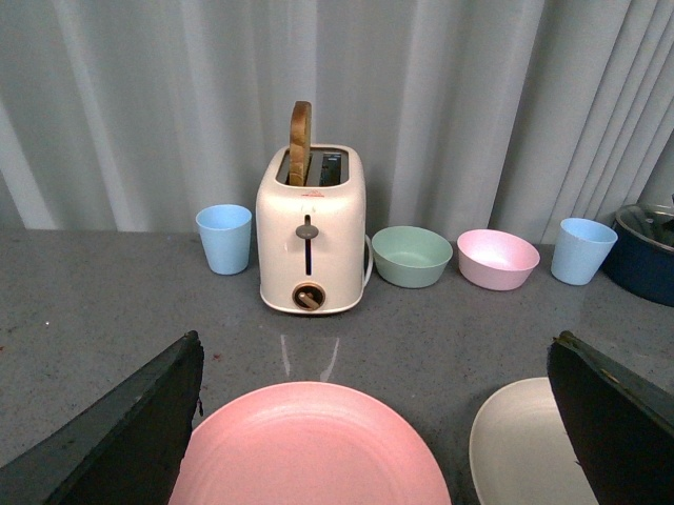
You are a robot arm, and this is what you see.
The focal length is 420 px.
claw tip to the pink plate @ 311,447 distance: 32 cm
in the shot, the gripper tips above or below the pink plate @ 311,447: above
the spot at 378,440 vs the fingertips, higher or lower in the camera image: lower
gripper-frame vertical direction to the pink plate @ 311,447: down
